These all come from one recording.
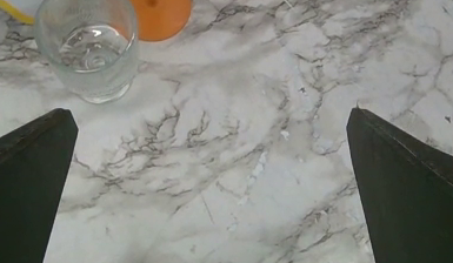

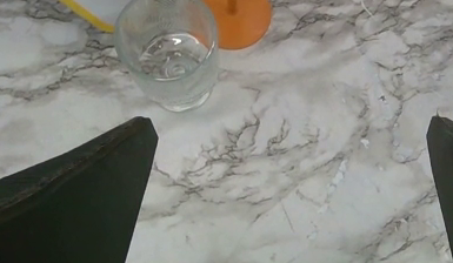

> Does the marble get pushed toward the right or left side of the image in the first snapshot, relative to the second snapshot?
Left.
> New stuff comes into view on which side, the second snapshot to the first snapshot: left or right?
Right.
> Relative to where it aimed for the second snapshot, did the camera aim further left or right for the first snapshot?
Right.
